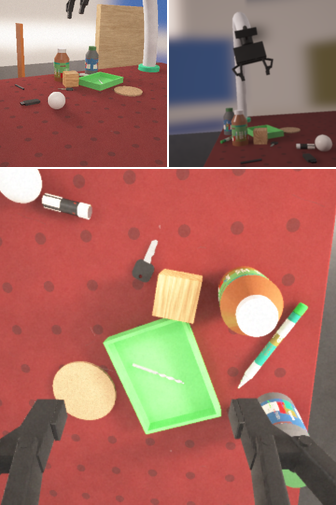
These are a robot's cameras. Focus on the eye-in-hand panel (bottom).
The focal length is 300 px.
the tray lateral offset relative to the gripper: 20 millimetres to the right
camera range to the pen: 334 millimetres
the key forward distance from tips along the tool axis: 224 millimetres
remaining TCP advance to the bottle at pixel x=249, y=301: 100 millimetres
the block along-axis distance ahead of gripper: 173 millimetres
